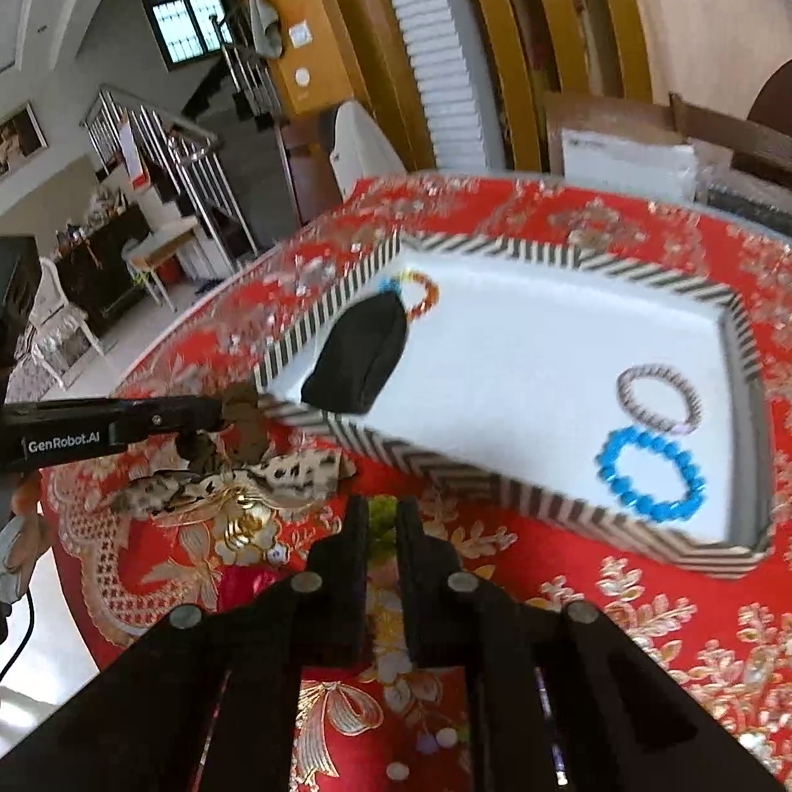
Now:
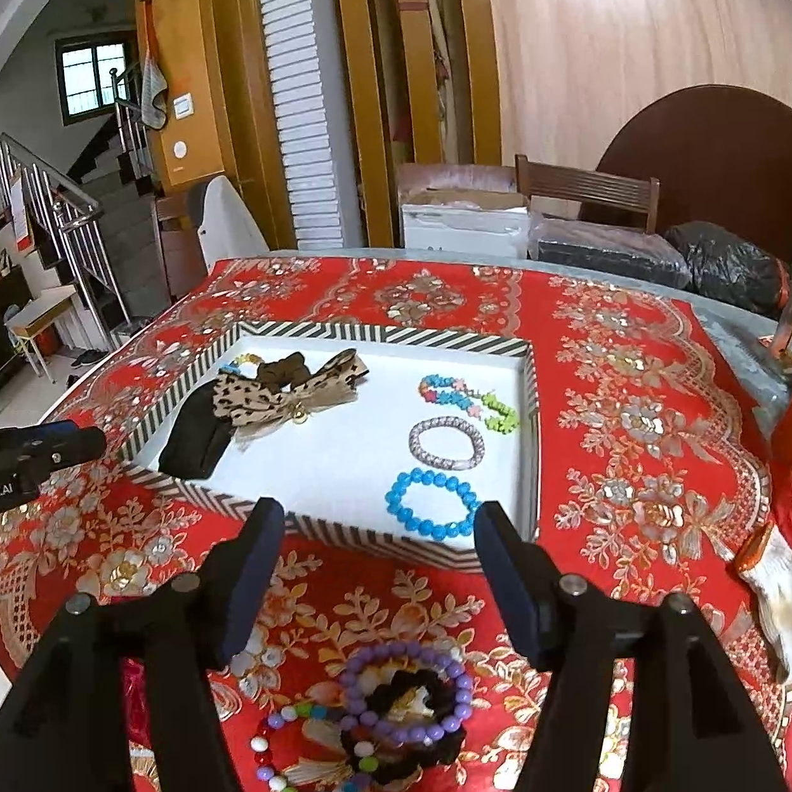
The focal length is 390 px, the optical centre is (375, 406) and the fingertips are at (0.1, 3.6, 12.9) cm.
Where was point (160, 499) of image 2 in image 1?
[299, 438]
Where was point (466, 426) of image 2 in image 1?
[680, 381]
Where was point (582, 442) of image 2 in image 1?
[785, 420]
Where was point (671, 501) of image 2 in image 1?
out of view
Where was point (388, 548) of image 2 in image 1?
[599, 527]
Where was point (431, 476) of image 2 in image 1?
[647, 438]
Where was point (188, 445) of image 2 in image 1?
[341, 373]
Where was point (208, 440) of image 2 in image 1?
[366, 367]
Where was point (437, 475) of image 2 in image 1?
[655, 438]
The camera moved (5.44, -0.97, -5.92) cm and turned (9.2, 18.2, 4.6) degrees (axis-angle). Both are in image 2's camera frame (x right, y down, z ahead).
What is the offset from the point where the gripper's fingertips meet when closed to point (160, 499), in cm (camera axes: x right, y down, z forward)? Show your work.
Match in image 1: (299, 438)
Lens distortion: too large to triangulate
Depth ≈ 29.0 cm
Right of the camera ≈ -18.4 cm
Down from the camera ≈ 8.0 cm
Offset = (right, down, depth) - fingertips = (-18.4, 8.0, 29.0) - (0.1, 3.6, 12.9) = (-18.5, 4.4, 16.1) cm
Between the fingers? no
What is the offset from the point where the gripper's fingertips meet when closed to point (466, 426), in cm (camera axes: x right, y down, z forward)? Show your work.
Match in image 1: (680, 381)
Lens distortion: too large to triangulate
Depth ≈ 31.4 cm
Right of the camera ≈ 7.5 cm
Down from the camera ≈ 1.7 cm
Offset = (right, down, depth) - fingertips = (7.5, 1.7, 31.4) - (0.1, 3.6, 12.9) = (7.4, -1.9, 18.5) cm
Between the fingers? no
